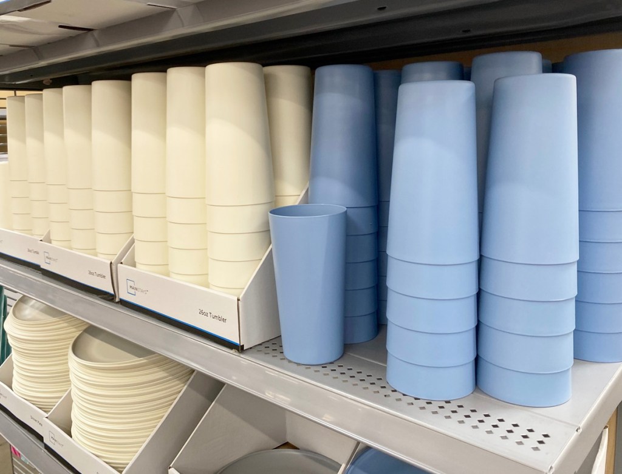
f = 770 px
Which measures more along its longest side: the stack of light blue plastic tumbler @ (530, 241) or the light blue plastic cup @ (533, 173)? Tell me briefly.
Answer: Larger one: the stack of light blue plastic tumbler.
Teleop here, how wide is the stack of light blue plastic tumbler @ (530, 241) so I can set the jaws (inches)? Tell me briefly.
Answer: 3.5 inches or so.
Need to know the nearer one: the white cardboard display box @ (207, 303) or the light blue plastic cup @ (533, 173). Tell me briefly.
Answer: The light blue plastic cup, I think.
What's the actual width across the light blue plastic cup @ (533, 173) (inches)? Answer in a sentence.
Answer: I'd say 3.2 inches.
